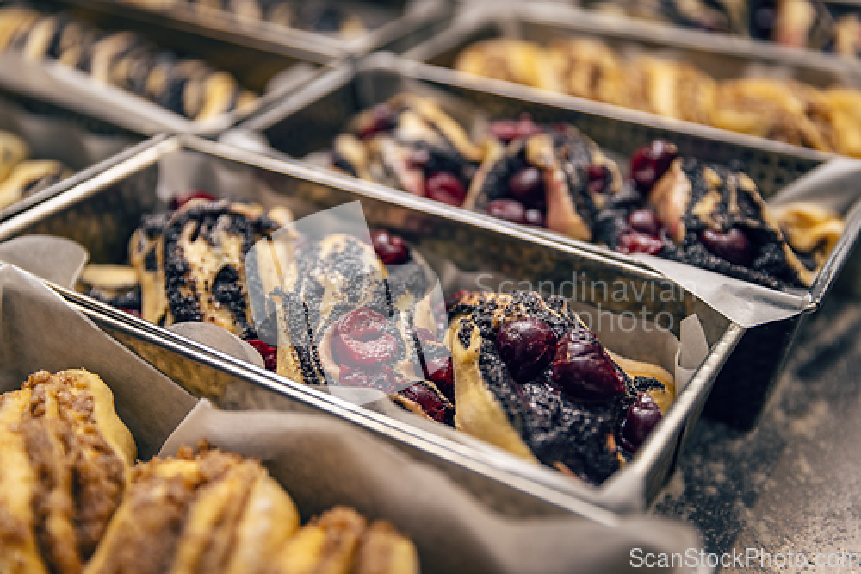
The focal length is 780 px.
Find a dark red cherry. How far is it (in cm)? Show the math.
Pixel: (586, 368)
Opposite edges: (560, 338), (612, 395)
Size in the image = √((612 - 560)² + (395 - 338)²) = 77 px
True size ≈ 2.3 cm
Depth = focal length · true size / size in the image = 780 · 2.3 / 77 = 23.3 cm
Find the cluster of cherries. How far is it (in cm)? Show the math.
Pixel: (574, 371)
Opposite edges: (501, 326), (656, 423)
Size in the image = √((656 - 501)² + (423 - 326)²) = 183 px
True size ≈ 5.6 cm
Depth = focal length · true size / size in the image = 780 · 5.6 / 183 = 23.9 cm
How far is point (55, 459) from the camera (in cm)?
23.1
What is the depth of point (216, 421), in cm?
23.9
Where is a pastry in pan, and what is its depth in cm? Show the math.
Pixel: (550, 385)
Opposite edges: (450, 326), (644, 438)
Size in the image = √((644 - 450)² + (438 - 326)²) = 224 px
True size ≈ 6.9 cm
Depth = focal length · true size / size in the image = 780 · 6.9 / 224 = 24.0 cm
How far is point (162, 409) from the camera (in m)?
0.26
